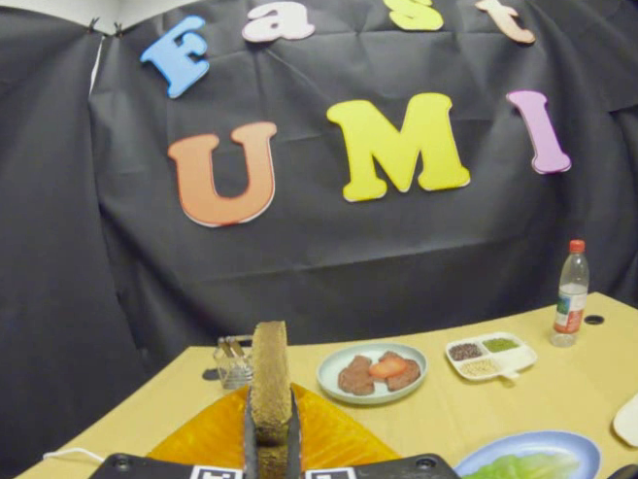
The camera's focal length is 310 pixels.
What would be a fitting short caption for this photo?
Table of food beneath colorful letters
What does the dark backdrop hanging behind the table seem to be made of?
It seems to be made of black fabric.
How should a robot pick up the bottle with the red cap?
Grip it gently around its body, keeping it upright
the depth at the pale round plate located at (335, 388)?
49.1 centimeters.
